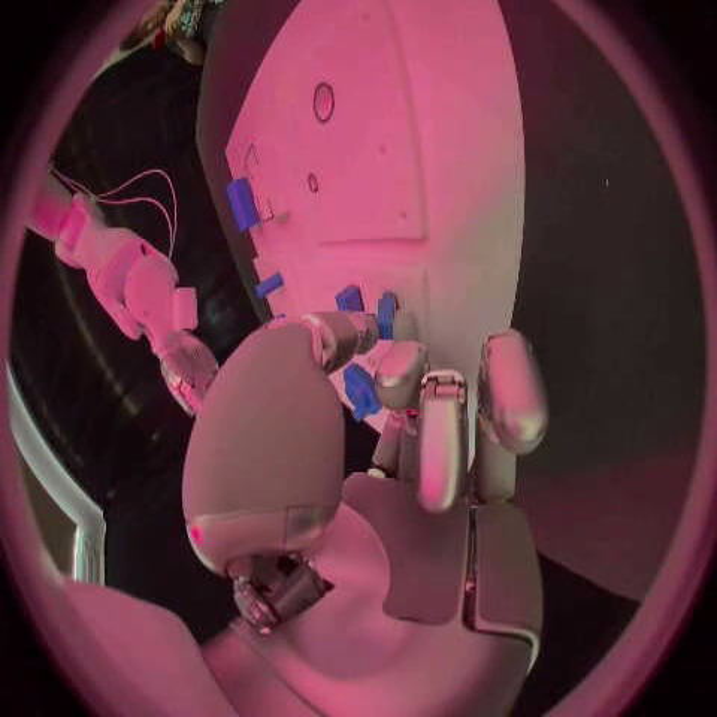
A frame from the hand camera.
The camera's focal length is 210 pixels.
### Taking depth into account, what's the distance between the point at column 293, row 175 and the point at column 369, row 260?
~0.099 m.

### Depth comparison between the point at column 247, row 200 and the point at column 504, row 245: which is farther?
The point at column 247, row 200.

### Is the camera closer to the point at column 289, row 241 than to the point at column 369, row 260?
No.

